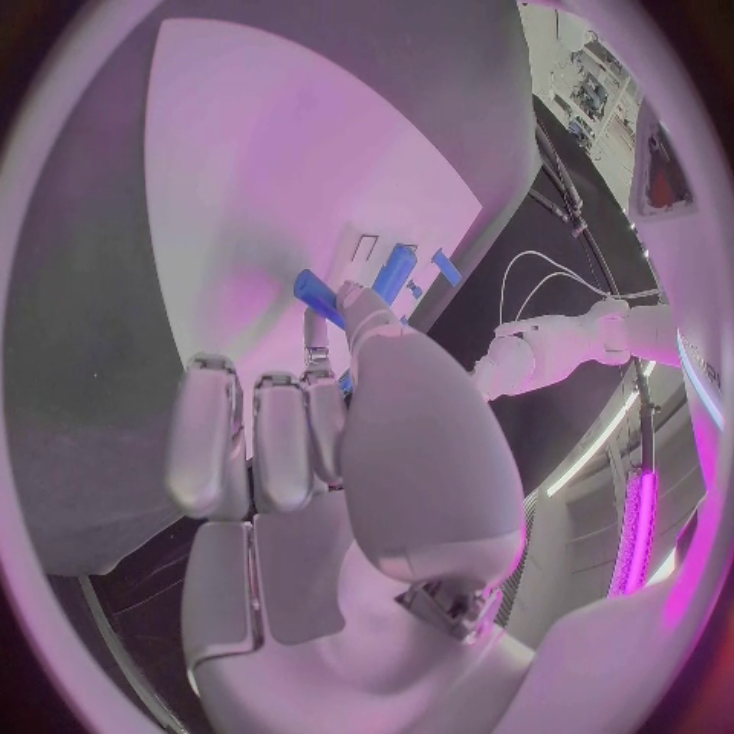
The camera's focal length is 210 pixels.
The spot at [340, 173] — depth?
(a) 3.5 centimeters (b) 9.1 centimeters (c) 2.1 centimeters (d) 5.6 centimeters
Answer: (b)
camera to the spot at [323, 237] distance pls
(a) 51.0 centimeters (b) 11.6 centimeters (c) 106.7 centimeters (d) 24.4 centimeters
Answer: (b)
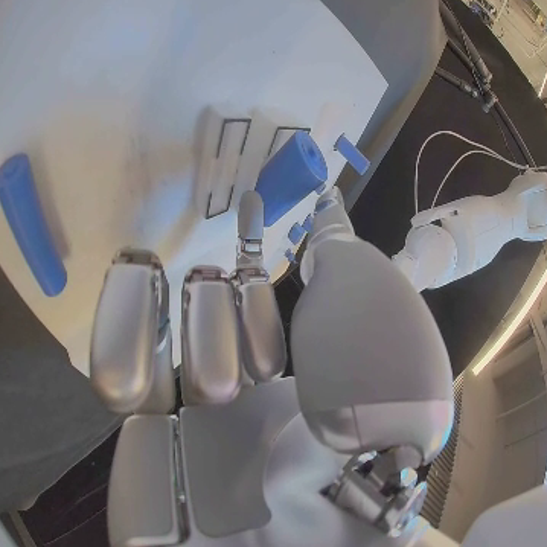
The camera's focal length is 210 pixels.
The spot at [133, 230] — depth?
(a) 13.8 centimeters (b) 9.6 centimeters
Answer: (b)
camera to the spot at [244, 163] distance pls
(a) 24.0 centimeters (b) 11.3 centimeters
Answer: (b)
